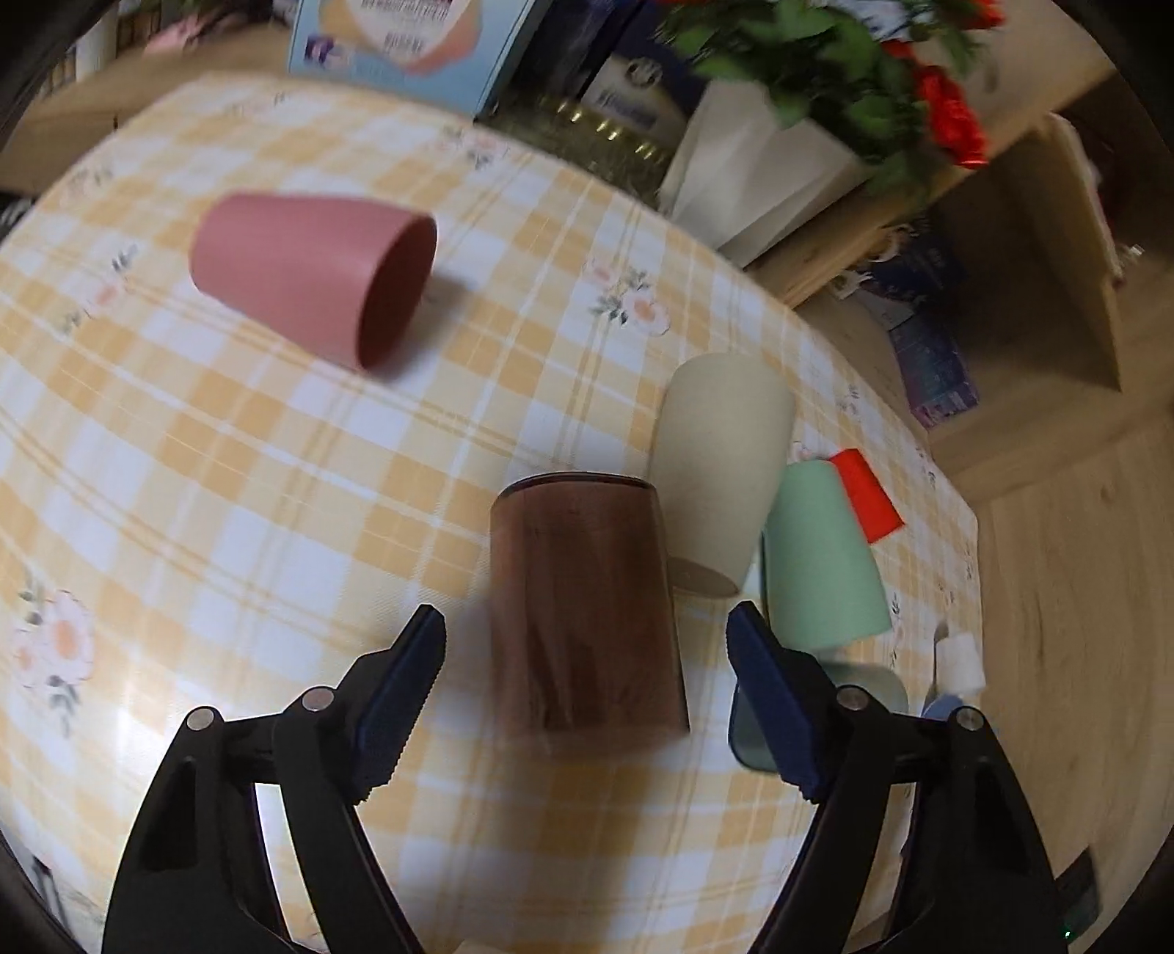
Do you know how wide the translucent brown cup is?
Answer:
Approximately 61mm
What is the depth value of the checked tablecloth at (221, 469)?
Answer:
Approximately 142mm
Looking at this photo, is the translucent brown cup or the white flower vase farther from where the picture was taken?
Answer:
The white flower vase
